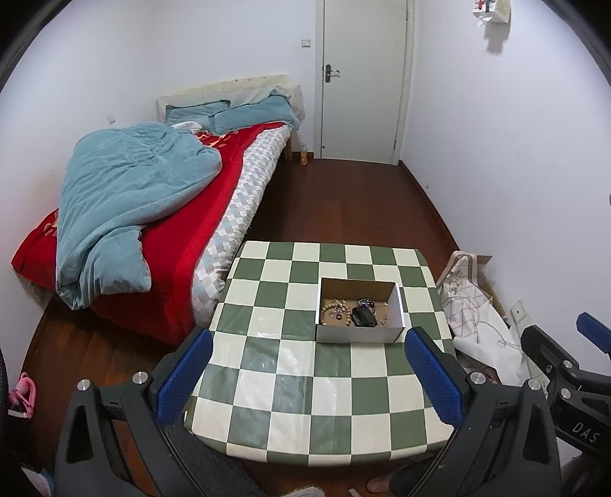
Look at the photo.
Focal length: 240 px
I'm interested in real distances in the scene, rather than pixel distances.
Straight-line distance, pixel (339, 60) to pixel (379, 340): 233 cm.
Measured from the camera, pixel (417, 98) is 163 cm away.
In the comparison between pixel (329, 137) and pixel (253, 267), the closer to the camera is pixel (253, 267).
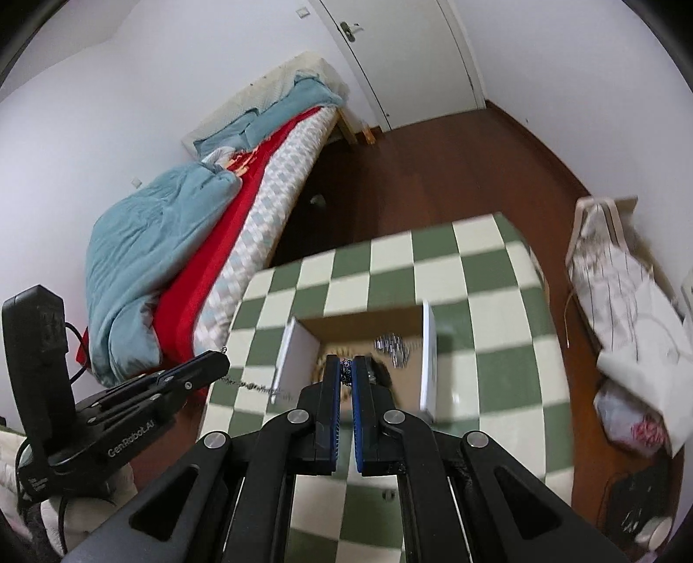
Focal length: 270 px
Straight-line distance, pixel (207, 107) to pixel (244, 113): 44 cm.
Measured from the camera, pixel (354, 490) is 24 cm away.
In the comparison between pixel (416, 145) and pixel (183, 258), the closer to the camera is pixel (183, 258).
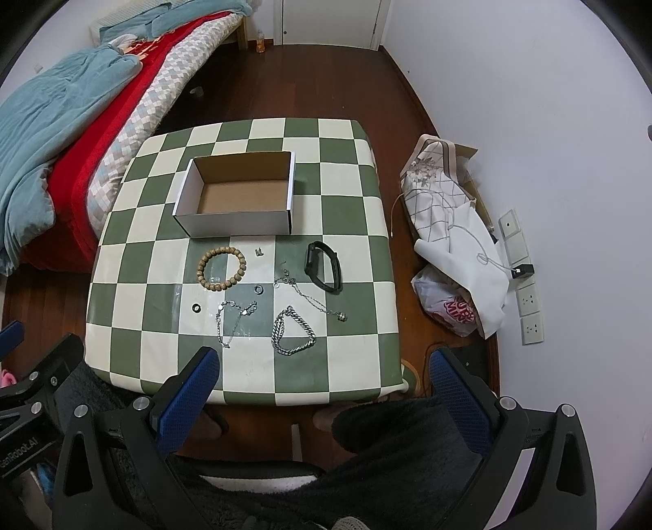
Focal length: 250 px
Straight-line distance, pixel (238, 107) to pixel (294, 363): 140 cm.
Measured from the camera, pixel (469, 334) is 82 cm away.
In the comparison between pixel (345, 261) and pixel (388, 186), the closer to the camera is pixel (345, 261).
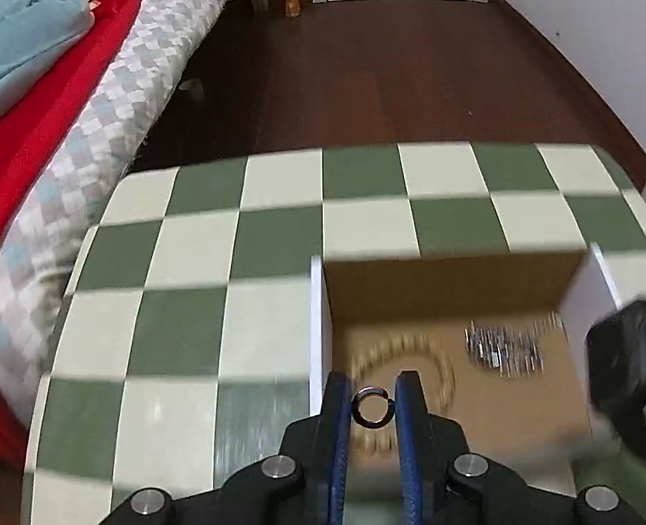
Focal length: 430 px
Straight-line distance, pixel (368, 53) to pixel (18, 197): 143 cm.
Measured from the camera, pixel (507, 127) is 116 cm away.
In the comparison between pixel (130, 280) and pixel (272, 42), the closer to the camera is pixel (130, 280).
